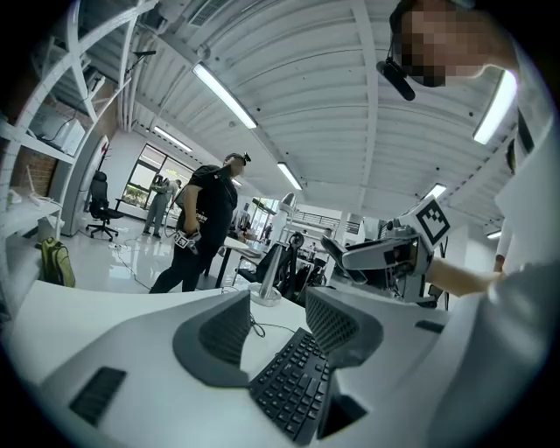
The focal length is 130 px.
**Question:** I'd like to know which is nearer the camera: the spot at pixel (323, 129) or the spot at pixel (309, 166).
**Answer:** spot at pixel (323, 129)

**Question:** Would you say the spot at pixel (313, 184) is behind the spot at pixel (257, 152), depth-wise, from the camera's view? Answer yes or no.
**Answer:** yes

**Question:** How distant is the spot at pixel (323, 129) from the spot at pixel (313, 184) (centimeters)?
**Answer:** 197

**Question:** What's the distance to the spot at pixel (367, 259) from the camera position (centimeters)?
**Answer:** 15

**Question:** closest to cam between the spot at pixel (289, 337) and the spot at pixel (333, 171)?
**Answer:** spot at pixel (289, 337)

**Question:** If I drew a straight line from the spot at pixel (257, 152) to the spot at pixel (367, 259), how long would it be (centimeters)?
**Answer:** 352

